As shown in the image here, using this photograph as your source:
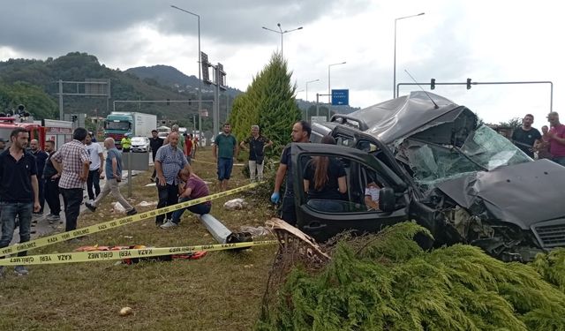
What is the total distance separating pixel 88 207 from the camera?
35.1 ft

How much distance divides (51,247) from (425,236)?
18.8ft

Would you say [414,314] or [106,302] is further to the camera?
[106,302]

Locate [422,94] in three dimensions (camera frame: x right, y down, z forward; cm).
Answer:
(176, -89, 655)

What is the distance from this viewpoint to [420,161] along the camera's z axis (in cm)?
531

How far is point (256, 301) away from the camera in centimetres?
504

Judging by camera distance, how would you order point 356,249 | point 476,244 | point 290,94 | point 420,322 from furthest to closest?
point 290,94 > point 476,244 > point 356,249 > point 420,322

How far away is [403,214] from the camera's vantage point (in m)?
4.70

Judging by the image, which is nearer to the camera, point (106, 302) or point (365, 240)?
point (365, 240)

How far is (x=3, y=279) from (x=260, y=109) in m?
13.1

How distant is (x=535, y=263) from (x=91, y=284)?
4489 millimetres

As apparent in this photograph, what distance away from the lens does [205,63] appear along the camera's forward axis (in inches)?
974

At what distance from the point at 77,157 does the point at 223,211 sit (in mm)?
3504

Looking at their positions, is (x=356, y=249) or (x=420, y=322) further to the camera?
(x=356, y=249)

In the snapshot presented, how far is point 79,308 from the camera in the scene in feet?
16.0

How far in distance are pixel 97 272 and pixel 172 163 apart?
10.4 ft

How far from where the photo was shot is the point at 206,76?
25141mm

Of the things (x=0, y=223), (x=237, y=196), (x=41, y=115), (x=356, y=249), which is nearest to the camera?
(x=356, y=249)

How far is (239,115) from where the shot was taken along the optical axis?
997 inches

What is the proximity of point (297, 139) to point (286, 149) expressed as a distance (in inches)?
19.0

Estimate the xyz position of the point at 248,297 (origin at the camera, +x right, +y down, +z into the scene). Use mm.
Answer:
(-338, 1309, 5184)

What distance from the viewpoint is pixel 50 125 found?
59.4ft

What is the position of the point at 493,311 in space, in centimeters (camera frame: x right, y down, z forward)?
(101, 69, 248)
